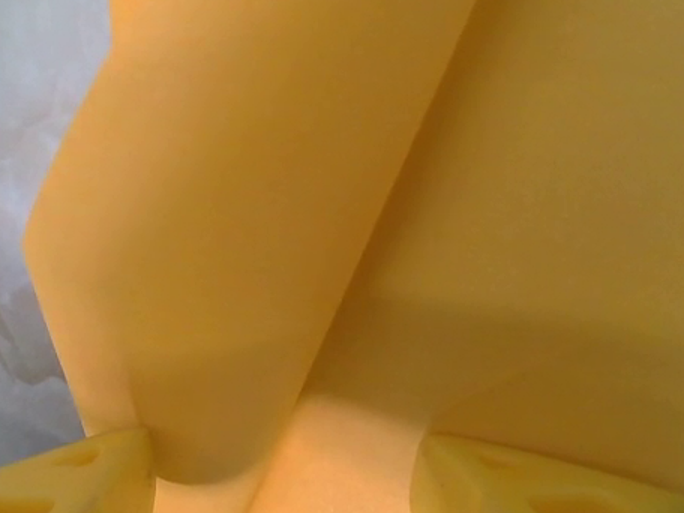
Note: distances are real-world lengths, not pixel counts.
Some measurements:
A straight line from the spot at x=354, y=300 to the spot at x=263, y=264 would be 0.016 m long.
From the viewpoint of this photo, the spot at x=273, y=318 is 0.090 m away.
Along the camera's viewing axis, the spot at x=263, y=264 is 0.086 m out.
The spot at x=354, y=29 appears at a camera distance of 0.072 m.
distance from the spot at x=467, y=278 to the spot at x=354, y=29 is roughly 0.037 m
